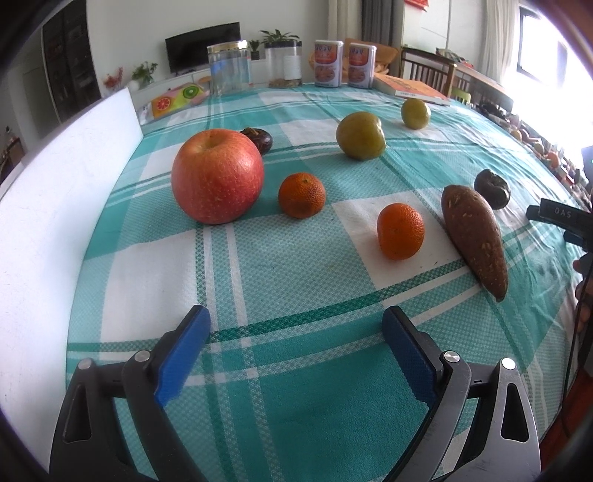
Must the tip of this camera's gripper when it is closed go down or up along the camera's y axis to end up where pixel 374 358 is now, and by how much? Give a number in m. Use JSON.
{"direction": "down", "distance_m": 0.020}

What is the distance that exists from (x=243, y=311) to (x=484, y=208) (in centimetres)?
16.6

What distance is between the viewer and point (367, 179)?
18.7 cm

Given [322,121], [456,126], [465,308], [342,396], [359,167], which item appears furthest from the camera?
[456,126]

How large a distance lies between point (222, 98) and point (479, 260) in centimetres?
48.4

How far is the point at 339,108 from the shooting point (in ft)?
1.026

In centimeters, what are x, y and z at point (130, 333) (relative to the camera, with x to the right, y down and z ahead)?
(-9.6, 5.2, 10.2)

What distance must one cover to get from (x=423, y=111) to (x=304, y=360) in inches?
13.21

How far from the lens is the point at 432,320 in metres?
0.105

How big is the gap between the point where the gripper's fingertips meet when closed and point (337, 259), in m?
0.038

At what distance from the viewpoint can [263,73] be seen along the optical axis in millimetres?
415

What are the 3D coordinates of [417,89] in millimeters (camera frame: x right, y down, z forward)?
(313, -391, 413)

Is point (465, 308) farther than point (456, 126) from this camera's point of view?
No

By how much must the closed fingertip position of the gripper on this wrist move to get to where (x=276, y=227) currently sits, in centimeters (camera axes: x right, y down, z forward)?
(-1.1, -4.6, 2.0)

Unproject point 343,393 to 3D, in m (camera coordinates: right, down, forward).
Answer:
(0.022, 0.067, 0.086)

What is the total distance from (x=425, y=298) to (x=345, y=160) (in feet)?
0.479

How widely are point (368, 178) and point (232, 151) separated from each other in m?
0.120

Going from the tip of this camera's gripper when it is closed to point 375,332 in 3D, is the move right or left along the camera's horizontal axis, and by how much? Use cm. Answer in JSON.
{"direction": "right", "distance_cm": 4.2}

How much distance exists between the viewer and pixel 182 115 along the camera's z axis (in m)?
0.332

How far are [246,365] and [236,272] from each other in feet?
0.176

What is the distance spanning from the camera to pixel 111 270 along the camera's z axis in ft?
0.423

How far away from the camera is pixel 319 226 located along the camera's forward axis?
15.1cm

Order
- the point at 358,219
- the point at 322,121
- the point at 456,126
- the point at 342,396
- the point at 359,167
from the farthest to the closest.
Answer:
the point at 456,126 > the point at 322,121 > the point at 359,167 > the point at 358,219 > the point at 342,396

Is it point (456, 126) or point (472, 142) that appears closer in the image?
point (472, 142)

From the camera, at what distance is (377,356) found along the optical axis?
0.097 meters

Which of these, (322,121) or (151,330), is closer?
(151,330)

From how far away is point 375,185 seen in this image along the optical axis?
182 millimetres
